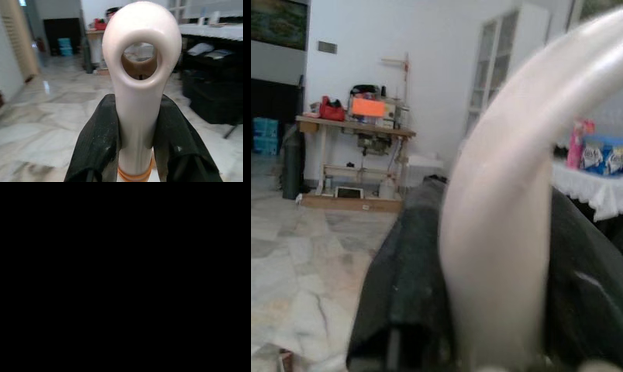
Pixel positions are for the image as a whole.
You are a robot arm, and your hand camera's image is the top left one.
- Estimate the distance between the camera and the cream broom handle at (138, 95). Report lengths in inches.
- About 2.4 inches
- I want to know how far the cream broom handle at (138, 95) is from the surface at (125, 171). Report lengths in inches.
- About 2.2 inches
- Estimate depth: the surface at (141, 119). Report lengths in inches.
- About 2.7 inches
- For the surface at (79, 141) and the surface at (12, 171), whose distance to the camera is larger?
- The surface at (12, 171)
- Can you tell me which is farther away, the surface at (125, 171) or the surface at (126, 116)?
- The surface at (125, 171)
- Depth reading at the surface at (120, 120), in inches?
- About 2.8 inches
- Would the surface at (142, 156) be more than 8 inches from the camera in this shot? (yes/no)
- No
